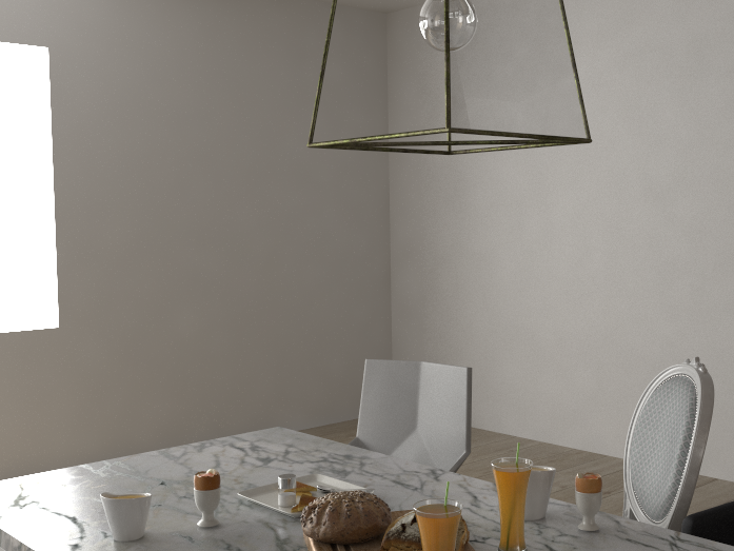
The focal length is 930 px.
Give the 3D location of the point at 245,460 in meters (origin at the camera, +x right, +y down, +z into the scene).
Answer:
(-0.29, 0.45, 2.27)

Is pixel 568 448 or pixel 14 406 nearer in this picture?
pixel 14 406

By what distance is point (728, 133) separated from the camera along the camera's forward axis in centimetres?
389

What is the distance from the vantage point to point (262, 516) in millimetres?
1834

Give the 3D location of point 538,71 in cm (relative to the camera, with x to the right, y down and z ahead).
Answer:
(25, -29, 133)

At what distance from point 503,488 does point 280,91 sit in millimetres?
3852

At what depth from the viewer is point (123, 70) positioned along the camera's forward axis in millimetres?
4505

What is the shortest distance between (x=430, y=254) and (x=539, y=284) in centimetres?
82

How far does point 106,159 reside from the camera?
4.47m

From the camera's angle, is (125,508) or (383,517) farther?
(125,508)

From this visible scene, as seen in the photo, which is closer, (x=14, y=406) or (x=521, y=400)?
(x=14, y=406)

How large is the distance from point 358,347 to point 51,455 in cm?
183

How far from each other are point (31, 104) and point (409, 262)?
2.19 m

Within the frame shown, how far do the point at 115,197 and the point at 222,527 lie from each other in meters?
2.99

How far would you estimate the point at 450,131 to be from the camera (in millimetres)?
1200

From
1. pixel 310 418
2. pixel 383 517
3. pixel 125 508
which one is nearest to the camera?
pixel 383 517

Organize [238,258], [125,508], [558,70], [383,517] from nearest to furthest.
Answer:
[558,70], [383,517], [125,508], [238,258]

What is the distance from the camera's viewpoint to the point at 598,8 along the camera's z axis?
14.3 feet

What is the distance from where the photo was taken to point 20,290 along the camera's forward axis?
183 inches

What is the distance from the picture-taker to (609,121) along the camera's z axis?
14.3ft

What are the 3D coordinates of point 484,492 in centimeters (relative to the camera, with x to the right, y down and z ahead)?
(25, 45, 195)

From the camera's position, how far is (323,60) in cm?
142

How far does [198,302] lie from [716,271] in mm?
2516
